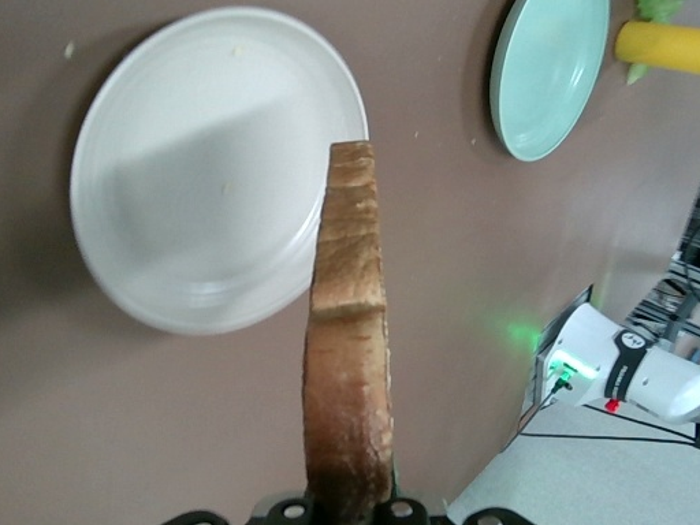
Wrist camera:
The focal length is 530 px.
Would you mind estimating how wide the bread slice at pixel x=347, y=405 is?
Probably around 18 mm.
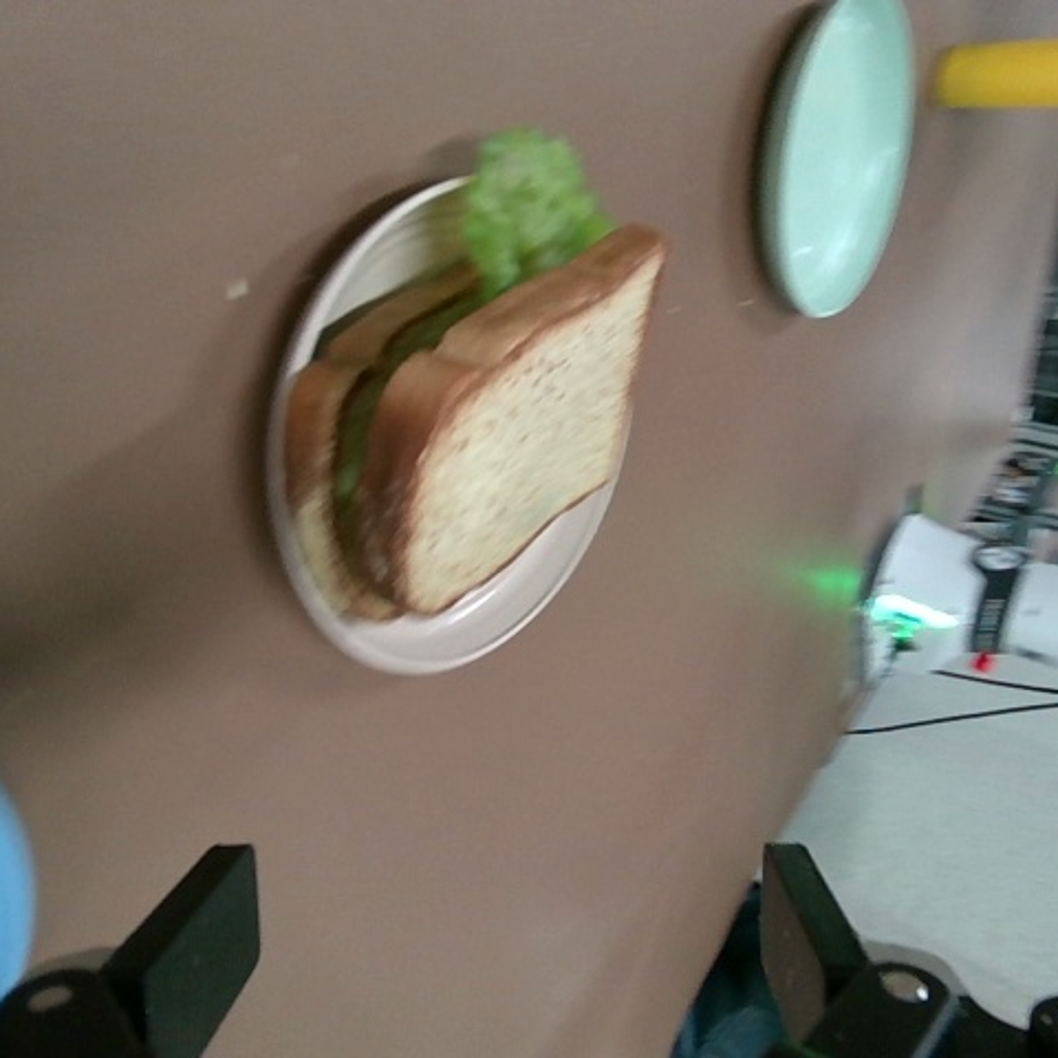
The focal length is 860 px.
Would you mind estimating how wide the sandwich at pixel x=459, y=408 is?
Probably around 165 mm.
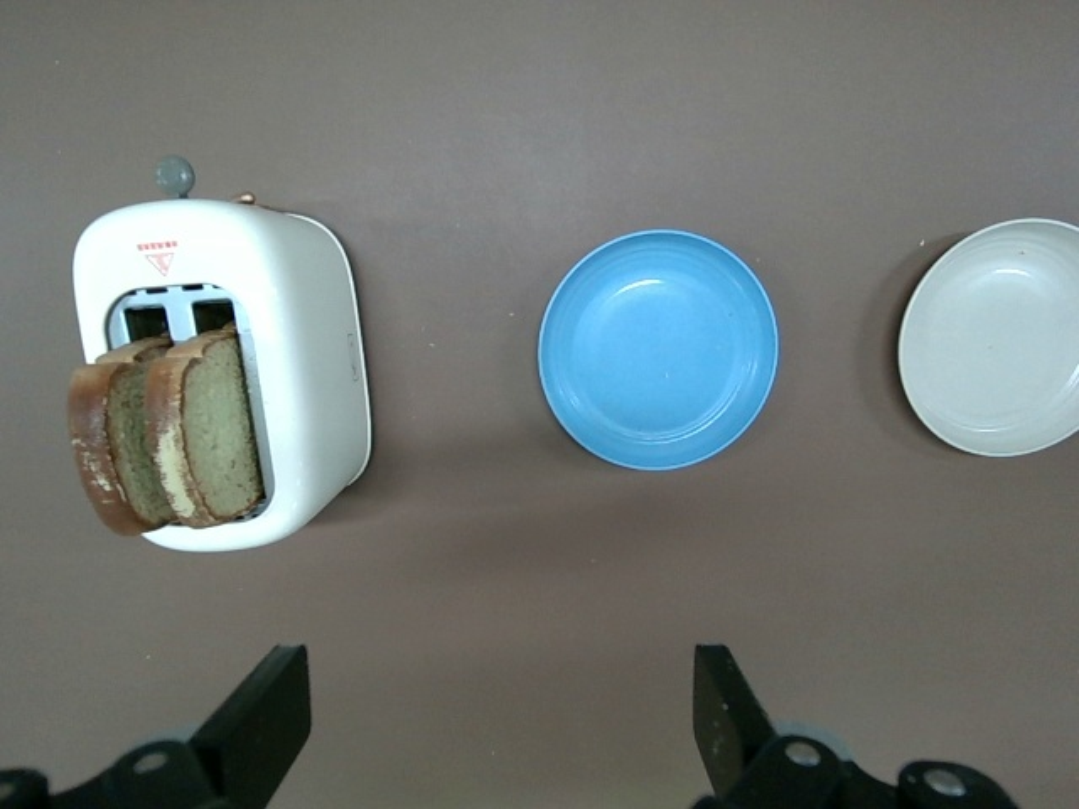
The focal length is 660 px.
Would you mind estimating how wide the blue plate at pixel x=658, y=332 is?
Probably around 199 mm.
